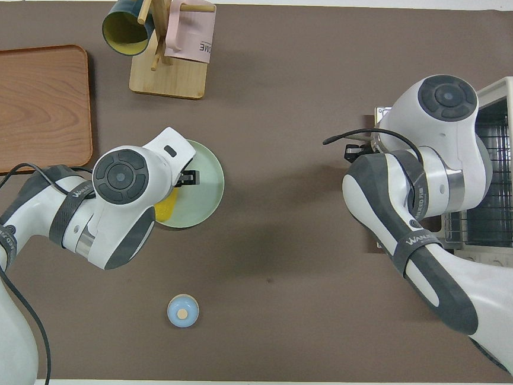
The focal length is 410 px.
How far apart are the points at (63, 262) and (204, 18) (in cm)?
54.8
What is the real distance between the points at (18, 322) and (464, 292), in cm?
44.8
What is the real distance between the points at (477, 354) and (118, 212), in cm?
79.2
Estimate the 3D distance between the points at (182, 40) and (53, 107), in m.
0.340
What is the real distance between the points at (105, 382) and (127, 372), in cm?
5.0
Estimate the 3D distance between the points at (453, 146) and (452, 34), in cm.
53.0
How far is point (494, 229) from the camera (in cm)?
82.3
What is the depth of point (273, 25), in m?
0.885
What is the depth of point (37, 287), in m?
0.834
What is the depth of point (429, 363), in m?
0.819
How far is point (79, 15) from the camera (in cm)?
88.2
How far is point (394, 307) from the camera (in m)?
0.836
